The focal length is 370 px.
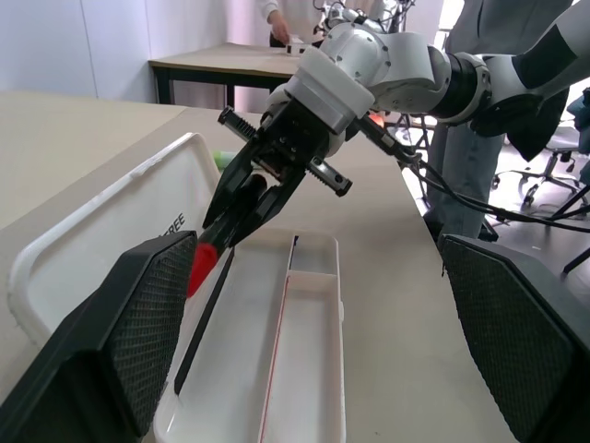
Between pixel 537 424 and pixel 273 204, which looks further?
pixel 273 204

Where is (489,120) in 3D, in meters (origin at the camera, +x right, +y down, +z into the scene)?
(0.181, -0.097, 0.331)

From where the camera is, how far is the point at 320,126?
23.4cm

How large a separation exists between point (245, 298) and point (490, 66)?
0.290 metres

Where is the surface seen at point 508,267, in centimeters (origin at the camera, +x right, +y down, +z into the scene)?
(4.4, 0.9, 7.3)

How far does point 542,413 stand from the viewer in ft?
0.208

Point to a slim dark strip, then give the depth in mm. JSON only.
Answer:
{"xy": [207, 318], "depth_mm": 231}

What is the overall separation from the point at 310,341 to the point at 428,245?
0.597 feet

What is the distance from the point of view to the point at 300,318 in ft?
0.785

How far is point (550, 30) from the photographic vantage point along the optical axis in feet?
0.947

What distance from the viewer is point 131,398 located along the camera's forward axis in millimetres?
64

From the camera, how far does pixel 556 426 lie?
0.201 ft

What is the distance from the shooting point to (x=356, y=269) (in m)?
0.295

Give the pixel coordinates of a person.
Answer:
[479,138]

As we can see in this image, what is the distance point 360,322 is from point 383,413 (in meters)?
0.065

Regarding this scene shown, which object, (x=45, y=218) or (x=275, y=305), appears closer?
(x=275, y=305)

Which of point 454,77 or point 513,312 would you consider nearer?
point 513,312

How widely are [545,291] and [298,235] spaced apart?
0.260 m

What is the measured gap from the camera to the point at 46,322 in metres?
0.128
